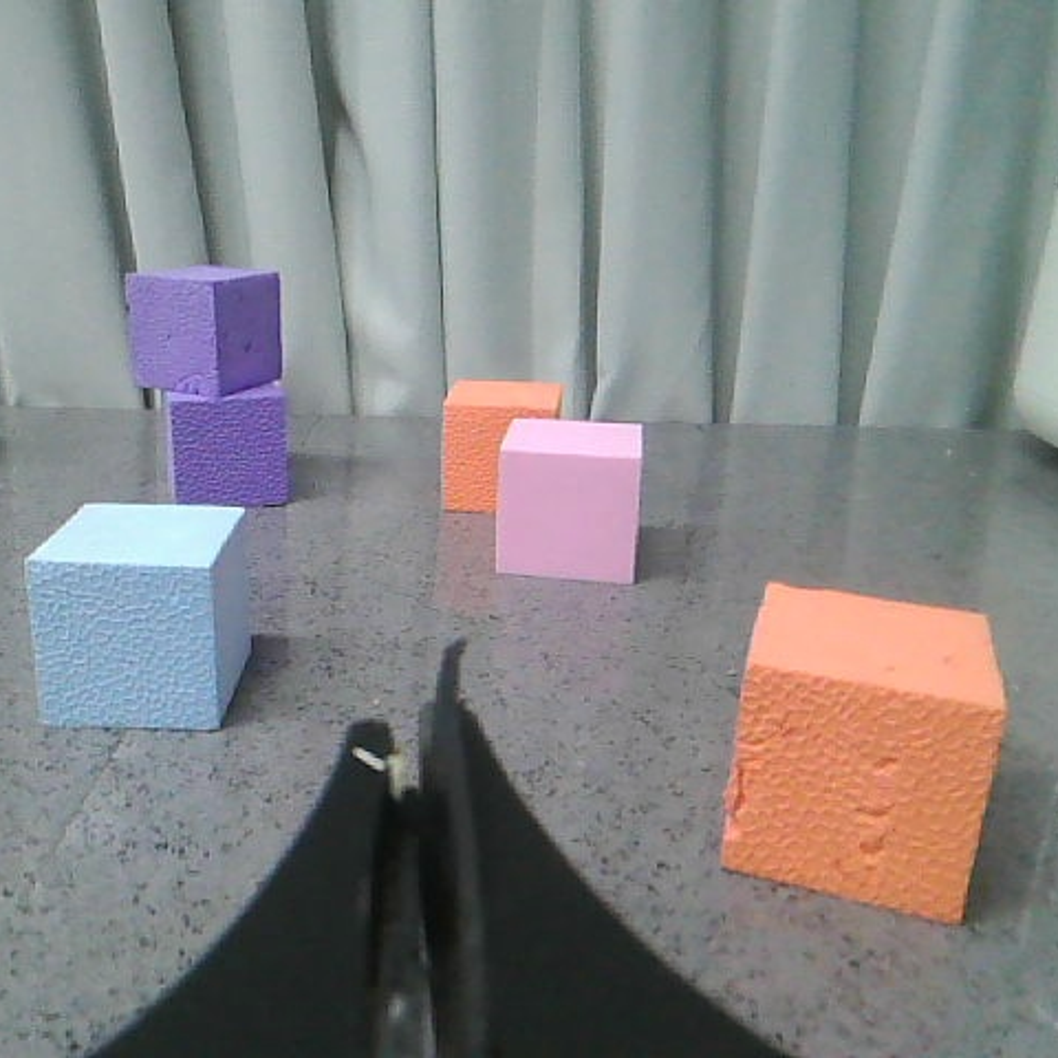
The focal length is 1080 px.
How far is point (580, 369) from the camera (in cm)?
75.9
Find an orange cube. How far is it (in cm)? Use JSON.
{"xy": [481, 408], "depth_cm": 54.6}
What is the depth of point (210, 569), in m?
0.336
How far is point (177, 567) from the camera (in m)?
0.335
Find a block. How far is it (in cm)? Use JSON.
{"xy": [873, 710], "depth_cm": 25.4}
